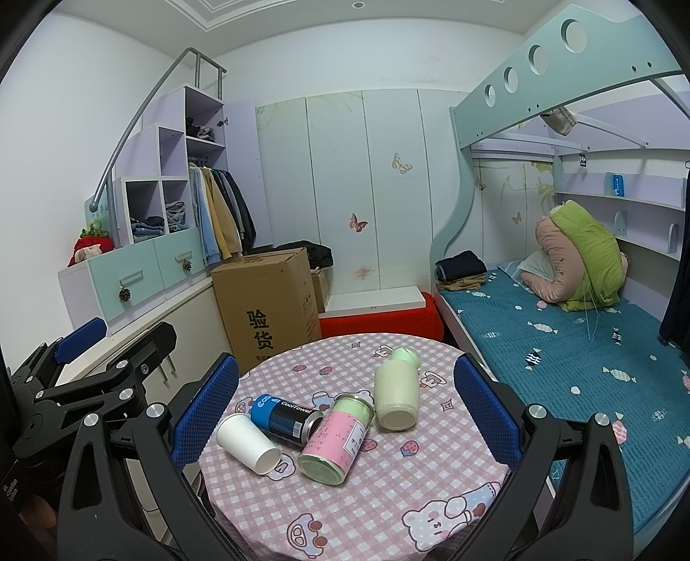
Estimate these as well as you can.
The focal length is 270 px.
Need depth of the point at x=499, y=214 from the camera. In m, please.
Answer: 1.69 m
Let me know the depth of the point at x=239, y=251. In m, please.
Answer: 1.52 m
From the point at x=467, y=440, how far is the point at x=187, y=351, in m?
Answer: 1.11 m
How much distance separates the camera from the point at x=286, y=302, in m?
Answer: 1.23 m
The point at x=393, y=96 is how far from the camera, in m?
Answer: 1.52 m
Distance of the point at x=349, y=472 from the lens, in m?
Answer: 0.31 m
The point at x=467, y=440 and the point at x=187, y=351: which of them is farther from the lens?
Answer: the point at x=187, y=351
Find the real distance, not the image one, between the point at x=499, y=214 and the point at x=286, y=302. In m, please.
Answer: 1.60 m
